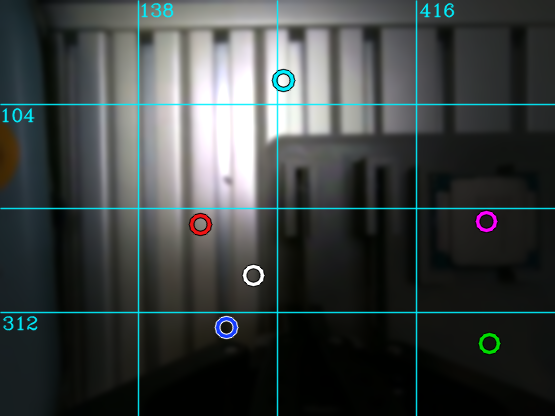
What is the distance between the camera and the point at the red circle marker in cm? 18.3 centimetres
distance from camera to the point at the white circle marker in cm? 18.3 centimetres
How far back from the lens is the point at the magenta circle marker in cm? 16.1 centimetres
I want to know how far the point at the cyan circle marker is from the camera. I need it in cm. 18.2 centimetres
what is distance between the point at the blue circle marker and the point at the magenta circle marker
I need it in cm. 14.2 centimetres
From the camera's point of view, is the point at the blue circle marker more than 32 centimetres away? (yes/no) No
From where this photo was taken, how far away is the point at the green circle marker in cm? 17.6 centimetres
